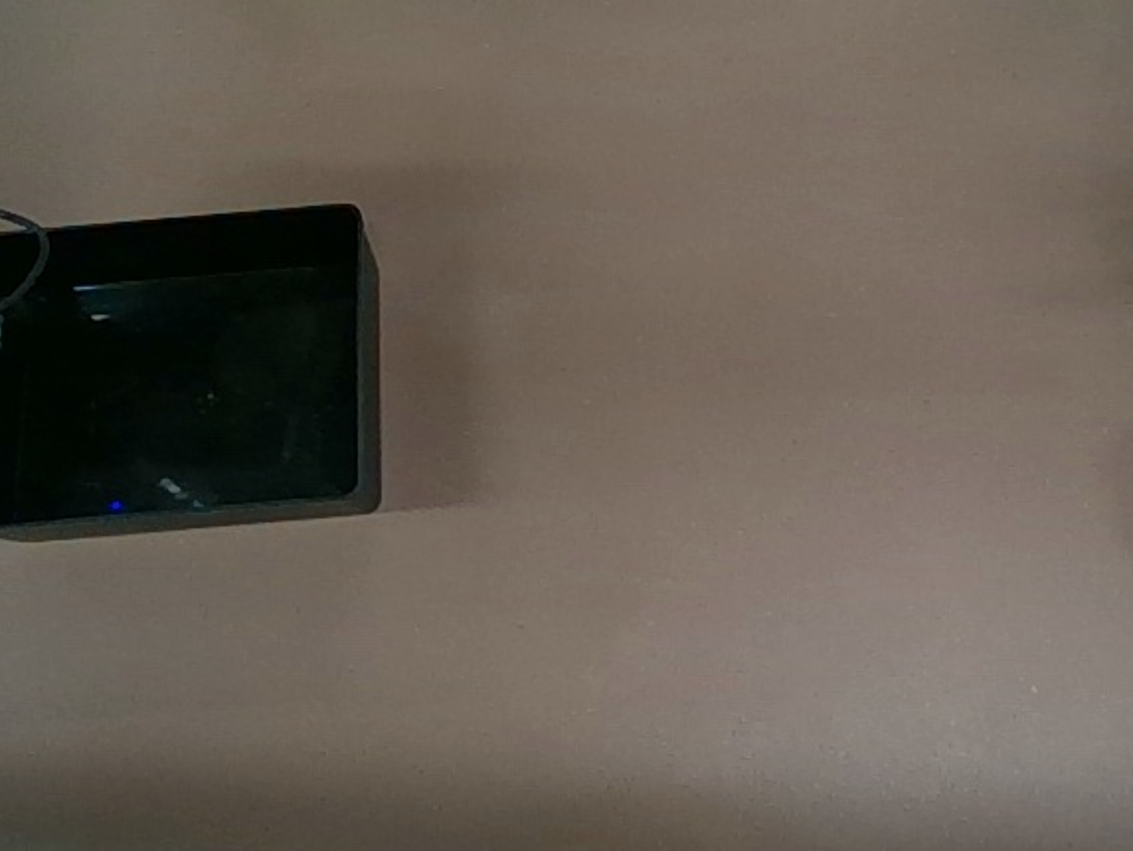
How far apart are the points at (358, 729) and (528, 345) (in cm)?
33.9
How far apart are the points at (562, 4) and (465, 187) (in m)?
0.206
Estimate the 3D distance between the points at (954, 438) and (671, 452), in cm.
23.8
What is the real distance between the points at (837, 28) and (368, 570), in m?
0.646
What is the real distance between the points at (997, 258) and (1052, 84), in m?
0.184
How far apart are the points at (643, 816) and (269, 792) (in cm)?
28.8
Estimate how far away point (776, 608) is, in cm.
103.7
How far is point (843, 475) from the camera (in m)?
1.074
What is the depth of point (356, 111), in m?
1.183
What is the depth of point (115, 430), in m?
1.080
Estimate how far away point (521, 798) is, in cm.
98.9
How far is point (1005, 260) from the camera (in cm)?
113.9
